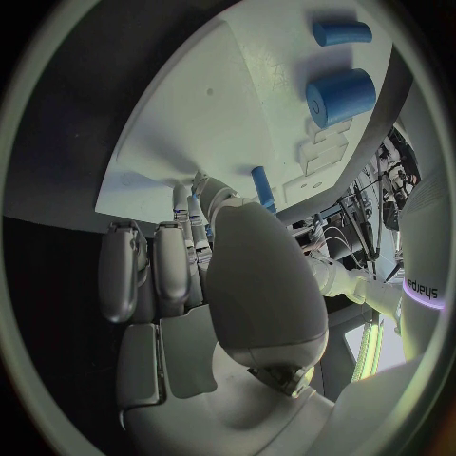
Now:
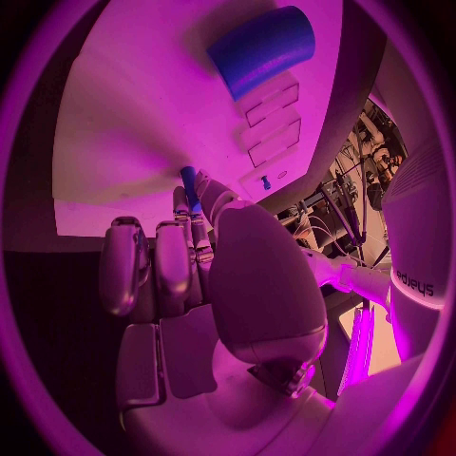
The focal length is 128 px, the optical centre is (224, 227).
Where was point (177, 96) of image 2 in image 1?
[274, 104]
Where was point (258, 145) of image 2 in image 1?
[315, 159]
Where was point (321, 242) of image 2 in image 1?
[336, 254]
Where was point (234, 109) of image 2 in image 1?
[305, 127]
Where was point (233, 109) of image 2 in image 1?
[304, 126]
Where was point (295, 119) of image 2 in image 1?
[344, 143]
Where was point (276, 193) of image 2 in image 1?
[305, 201]
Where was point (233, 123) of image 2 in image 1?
[299, 137]
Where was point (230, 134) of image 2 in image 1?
[294, 145]
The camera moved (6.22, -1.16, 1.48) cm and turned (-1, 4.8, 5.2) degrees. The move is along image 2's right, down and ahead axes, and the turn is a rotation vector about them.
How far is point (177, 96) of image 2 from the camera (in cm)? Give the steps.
Same point in image 1: (274, 104)
Lens distortion: too large to triangulate
Depth ≈ 7.2 cm
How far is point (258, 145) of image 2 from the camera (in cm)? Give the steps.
Same point in image 1: (315, 159)
Lens distortion: too large to triangulate
Depth ≈ 12.8 cm
